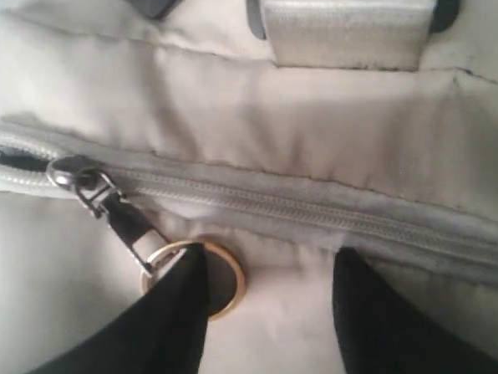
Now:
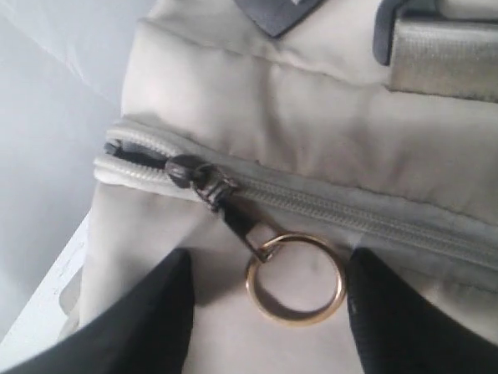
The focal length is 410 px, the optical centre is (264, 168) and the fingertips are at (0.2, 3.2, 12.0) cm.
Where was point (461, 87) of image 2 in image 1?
[344, 57]
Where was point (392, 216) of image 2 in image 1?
[298, 198]
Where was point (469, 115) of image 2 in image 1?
[356, 86]
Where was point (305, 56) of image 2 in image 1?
[190, 36]
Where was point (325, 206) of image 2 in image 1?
[229, 194]
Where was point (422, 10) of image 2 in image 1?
out of view
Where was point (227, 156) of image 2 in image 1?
[118, 151]
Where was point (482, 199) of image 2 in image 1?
[381, 172]
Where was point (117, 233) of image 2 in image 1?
[11, 244]
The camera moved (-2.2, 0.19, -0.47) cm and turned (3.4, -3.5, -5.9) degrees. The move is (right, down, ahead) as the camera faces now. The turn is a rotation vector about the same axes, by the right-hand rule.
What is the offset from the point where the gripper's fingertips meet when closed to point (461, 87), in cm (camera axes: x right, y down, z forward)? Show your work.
Same point in image 1: (344, 57)
Lens distortion: small
With the camera's turn undone = (344, 57) rotated by (-3.4, 3.5, 5.9) degrees = (379, 91)
Shift in x = 379 − 461 = -82 px
Pixels from centre = 379 − 264 = 115 px
Depth = (focal length × move right − pixels from centre × move ahead) / shift = (410 × (-2.2) − 115 × (-0.47)) / (-82) = (-902 − (-54.05)) / (-82) = -847.95 / (-82) = 10.3 cm
Right of the camera = (x − centre x) × depth / focal length = (461 − 264) × 10.3 / 410 = 4.9 cm
Down from the camera = (y − centre y) × depth / focal length = (87 − 168) × 10.3 / 410 = -2.0 cm
From the fingertips = (right, down, depth) − fingertips = (4.9, -2.0, 10.3) − (0.2, 3.2, 12.0) = (4.7, -5.2, -1.7) cm
Between the fingers? no
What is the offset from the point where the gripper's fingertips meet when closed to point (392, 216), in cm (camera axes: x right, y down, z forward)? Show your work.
Same point in image 1: (298, 198)
Lens distortion: small
With the camera's turn undone = (298, 198) rotated by (-3.4, 3.5, 5.9) degrees = (319, 228)
Shift in x = 319 − 392 = -73 px
Pixels from centre = 319 − 264 = 55 px
Depth = (focal length × move right − pixels from centre × move ahead) / shift = (410 × (-2.2) − 55 × (-0.47)) / (-73) = (-902 − (-25.85)) / (-73) = -876.15 / (-73) = 12.0 cm
Right of the camera = (x − centre x) × depth / focal length = (392 − 264) × 12.0 / 410 = 3.7 cm
Down from the camera = (y − centre y) × depth / focal length = (216 − 168) × 12.0 / 410 = 1.4 cm
From the fingertips = (right, down, depth) − fingertips = (3.7, 1.4, 12.0) − (0.2, 3.2, 12.0) = (3.5, -1.8, 0.0) cm
Between the fingers? maybe
